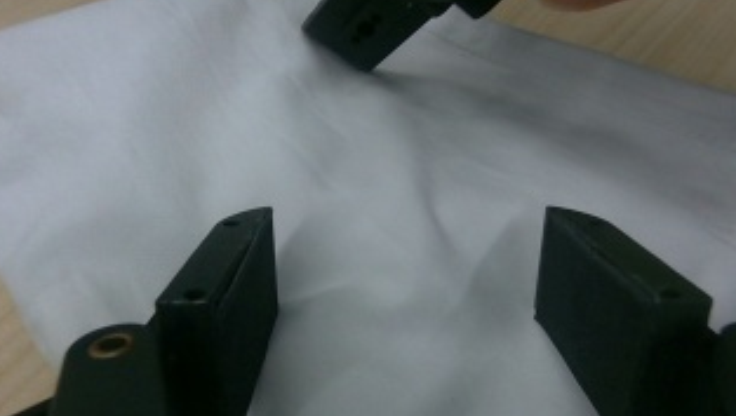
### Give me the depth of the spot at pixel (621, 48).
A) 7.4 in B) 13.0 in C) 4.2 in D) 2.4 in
A

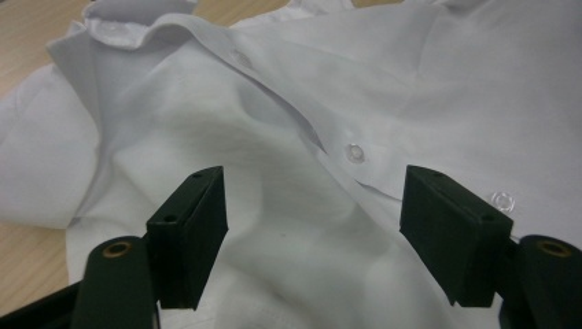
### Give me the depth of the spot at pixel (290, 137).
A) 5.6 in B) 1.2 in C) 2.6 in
A

